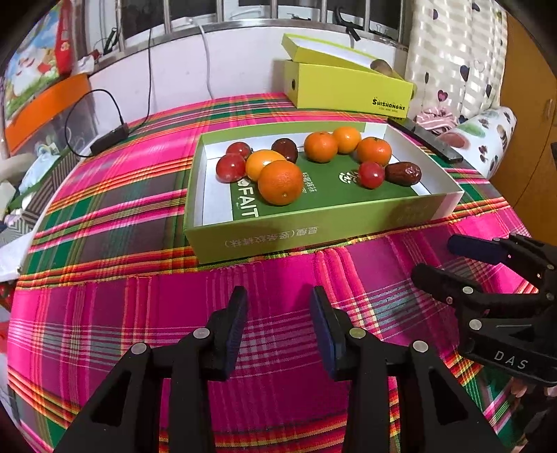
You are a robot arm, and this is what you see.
### depth check: the red fruits @ 230,167 beyond the point at 330,62?
no

### Please tell me whether the point at 360,218 or the point at 228,112 is farther from the camera. Tell me briefly.
The more distant is the point at 228,112.

### When you look at this picture and think about how far things are from the camera, which would you say is nearer, the point at 381,143 or the point at 286,386? Tell me briefly.
It looks like the point at 286,386 is nearer.

### How far into the scene is the point at 288,390, counting from the camera? No need to be exact. Tell me briefly.
I'd say 93 millimetres.

### What depth would a depth sensor at the camera report for the point at 214,203? No need to be exact. Tell me briefly.
About 180 millimetres.

